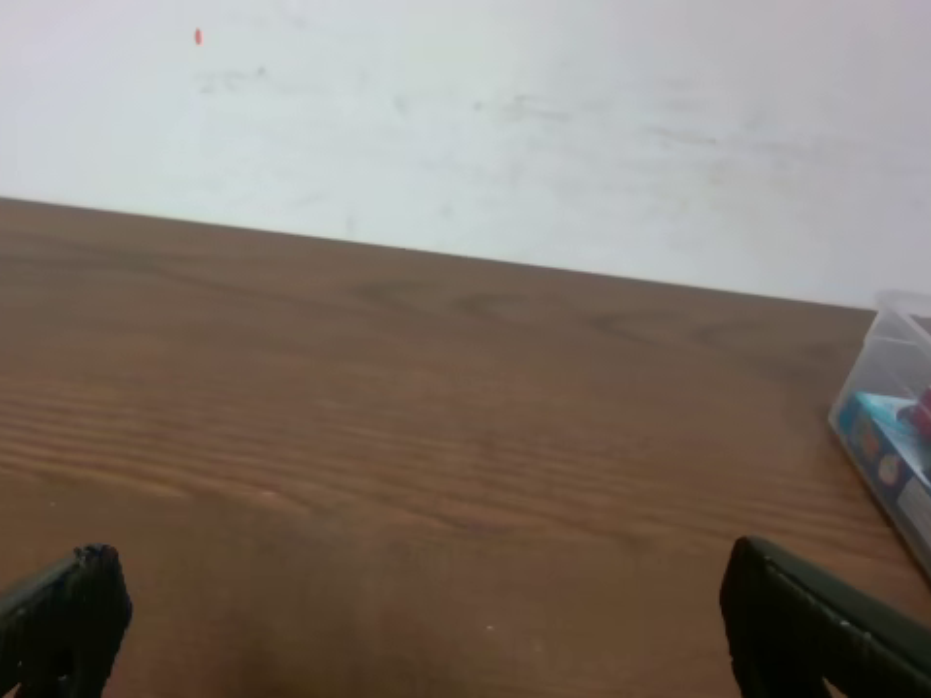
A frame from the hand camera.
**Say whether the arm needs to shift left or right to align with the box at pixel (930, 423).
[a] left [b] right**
[b]

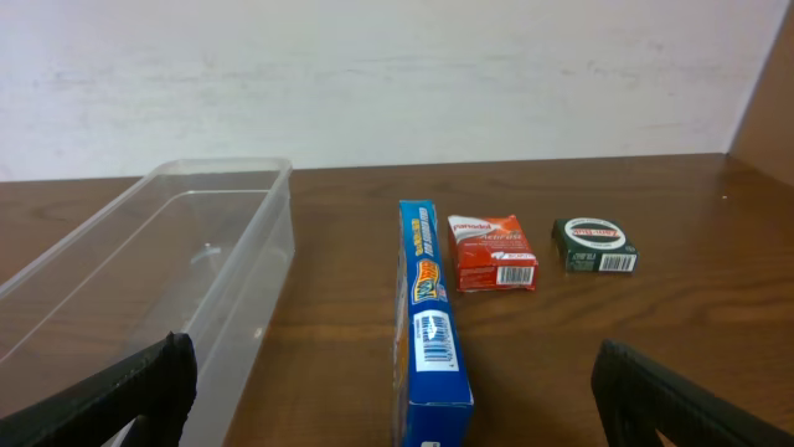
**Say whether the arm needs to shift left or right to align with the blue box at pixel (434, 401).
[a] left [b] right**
[b]

